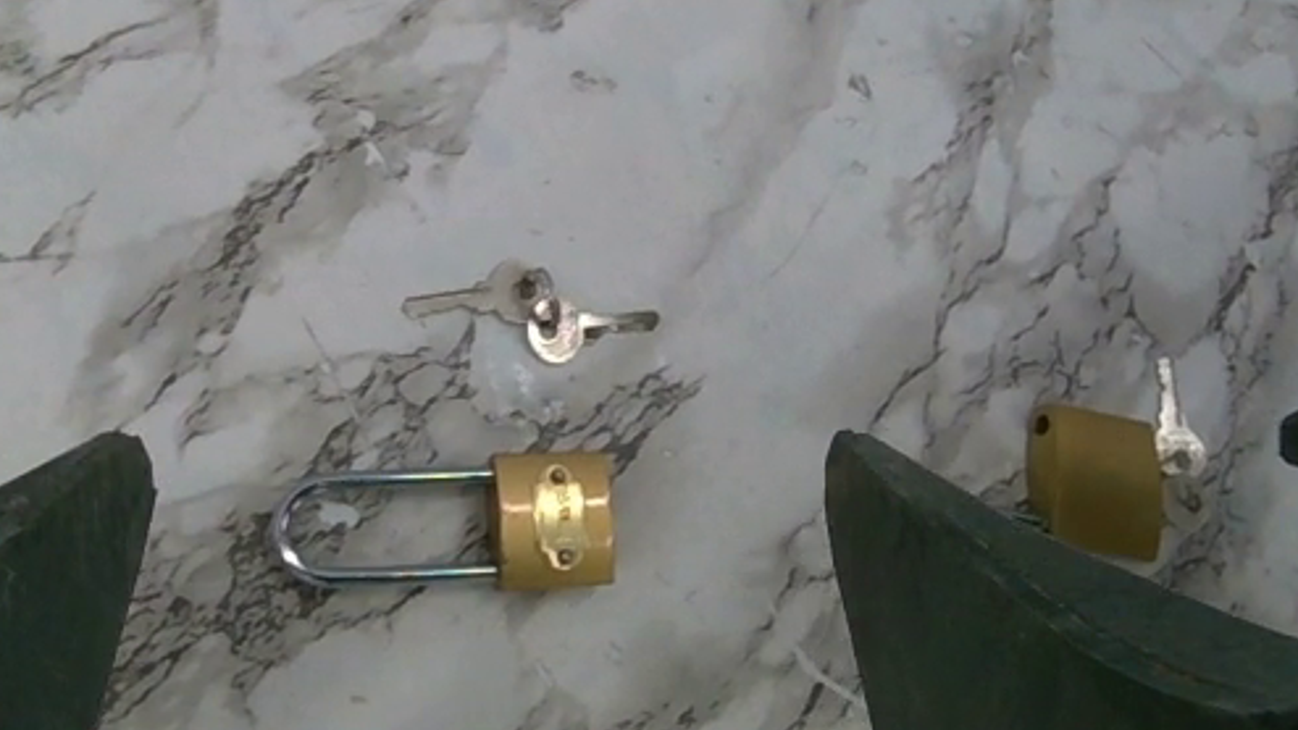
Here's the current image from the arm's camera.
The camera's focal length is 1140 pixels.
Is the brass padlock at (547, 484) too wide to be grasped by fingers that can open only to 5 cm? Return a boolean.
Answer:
false
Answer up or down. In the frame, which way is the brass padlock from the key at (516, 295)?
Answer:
down
